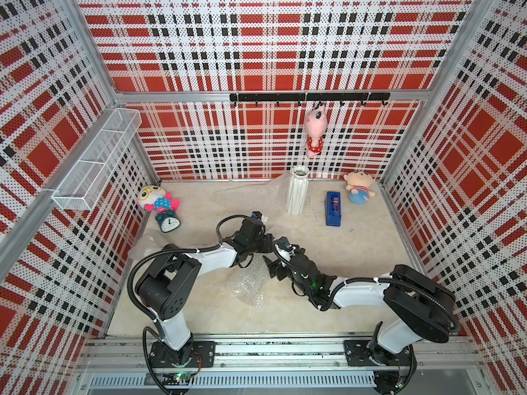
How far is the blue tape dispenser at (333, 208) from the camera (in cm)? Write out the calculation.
Real size ≈ 15.2 cm
Edges: (333, 192), (333, 225)
Size in pixels = 225 - 192 = 33 px
Focal length ≈ 240 px
Distance = focal length * real size / size in pixels = 240 * 15.2 / 33 = 110.5 cm
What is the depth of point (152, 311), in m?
0.516
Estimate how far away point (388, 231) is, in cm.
105.1
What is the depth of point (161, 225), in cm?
100.1
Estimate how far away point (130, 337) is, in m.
0.798
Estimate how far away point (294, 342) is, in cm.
78.1
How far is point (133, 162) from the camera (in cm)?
108.1
